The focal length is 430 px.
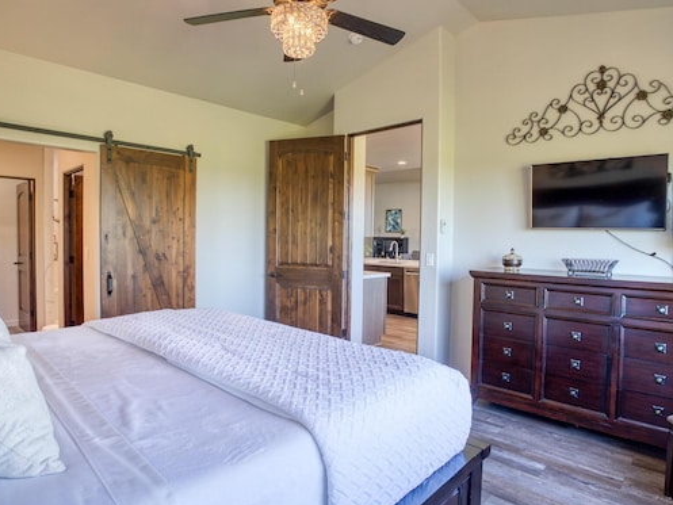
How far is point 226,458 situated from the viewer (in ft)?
3.52

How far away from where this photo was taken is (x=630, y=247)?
3.09 m

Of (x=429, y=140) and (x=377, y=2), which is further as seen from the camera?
(x=429, y=140)

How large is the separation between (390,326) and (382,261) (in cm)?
139

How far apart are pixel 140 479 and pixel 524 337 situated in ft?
9.25

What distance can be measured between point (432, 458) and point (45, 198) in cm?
566

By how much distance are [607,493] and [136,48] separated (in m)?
4.22

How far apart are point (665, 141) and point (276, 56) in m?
2.98

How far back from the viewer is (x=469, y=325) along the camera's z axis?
150 inches

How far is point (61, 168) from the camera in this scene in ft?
16.1

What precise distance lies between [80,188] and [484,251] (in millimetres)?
4136

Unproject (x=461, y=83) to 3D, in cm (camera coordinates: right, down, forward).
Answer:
(110, -150, 385)

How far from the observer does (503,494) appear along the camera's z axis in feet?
7.48

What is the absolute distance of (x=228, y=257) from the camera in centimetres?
454

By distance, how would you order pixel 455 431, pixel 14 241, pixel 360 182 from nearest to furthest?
1. pixel 455 431
2. pixel 360 182
3. pixel 14 241

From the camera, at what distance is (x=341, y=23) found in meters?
2.23

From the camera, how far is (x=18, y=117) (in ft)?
10.3

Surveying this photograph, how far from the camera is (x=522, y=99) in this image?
3.56m

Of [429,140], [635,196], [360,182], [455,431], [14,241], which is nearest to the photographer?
[455,431]

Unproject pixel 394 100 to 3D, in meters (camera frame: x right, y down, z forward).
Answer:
(0.52, -1.37, 3.91)

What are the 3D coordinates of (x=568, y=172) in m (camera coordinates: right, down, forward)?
(1.75, -0.60, 3.30)

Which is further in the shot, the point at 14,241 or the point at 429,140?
the point at 14,241

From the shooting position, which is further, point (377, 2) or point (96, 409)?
point (377, 2)
